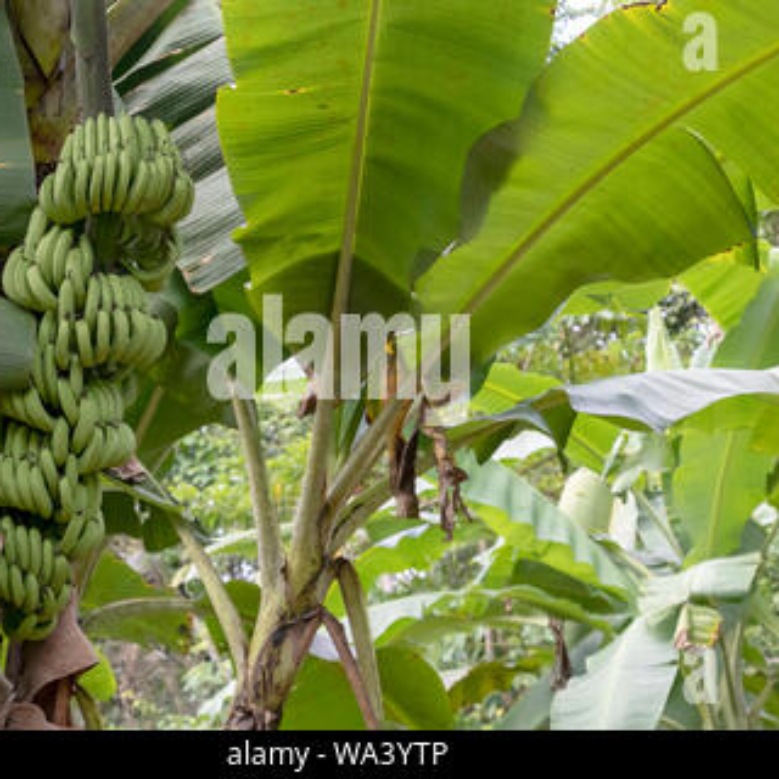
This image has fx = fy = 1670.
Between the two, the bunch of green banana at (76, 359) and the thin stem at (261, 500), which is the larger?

bunch of green banana

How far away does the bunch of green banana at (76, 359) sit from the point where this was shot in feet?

9.4

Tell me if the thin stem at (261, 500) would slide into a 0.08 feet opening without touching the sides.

no

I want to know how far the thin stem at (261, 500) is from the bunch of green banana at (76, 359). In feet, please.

3.6

